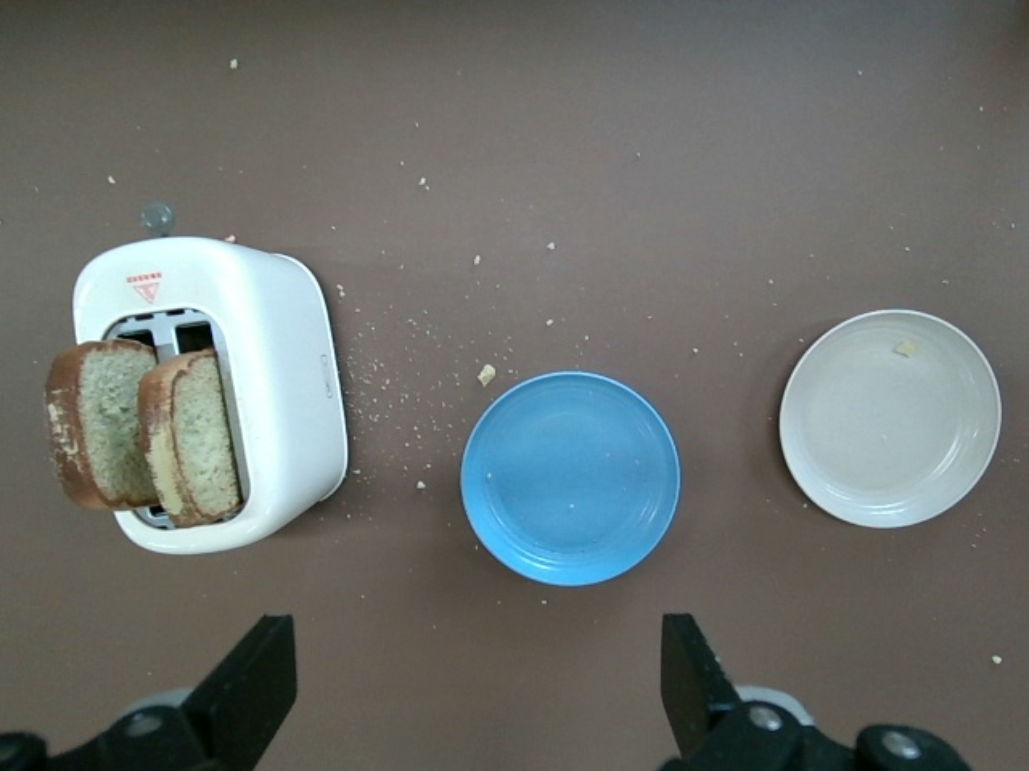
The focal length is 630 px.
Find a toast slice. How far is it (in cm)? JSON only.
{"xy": [94, 378], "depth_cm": 36.5}
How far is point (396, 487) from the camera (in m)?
0.591
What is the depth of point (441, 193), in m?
0.564
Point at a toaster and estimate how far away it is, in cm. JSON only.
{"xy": [180, 296], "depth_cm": 41.7}
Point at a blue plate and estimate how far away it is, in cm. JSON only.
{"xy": [569, 466], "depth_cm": 57.9}
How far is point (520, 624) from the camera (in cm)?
60.1
